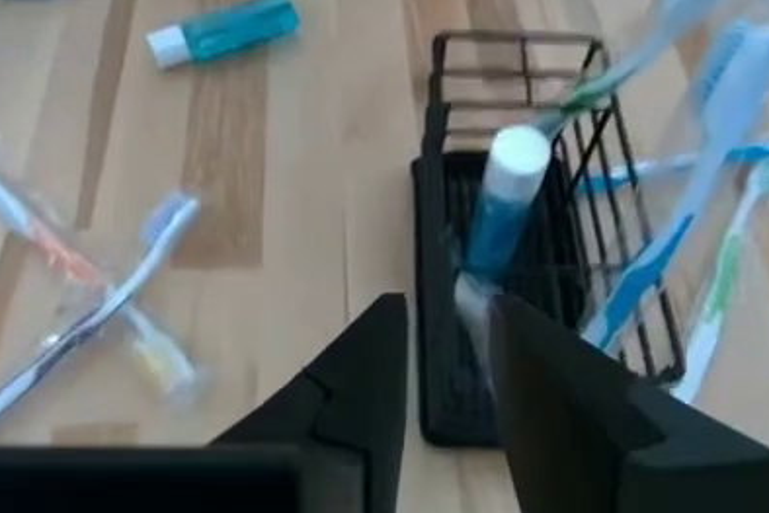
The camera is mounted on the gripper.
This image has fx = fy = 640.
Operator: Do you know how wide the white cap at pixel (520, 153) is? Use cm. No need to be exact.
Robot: 2 centimetres
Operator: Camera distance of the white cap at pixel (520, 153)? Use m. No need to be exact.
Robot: 0.24 metres
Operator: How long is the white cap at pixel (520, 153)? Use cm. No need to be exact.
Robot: 3 centimetres
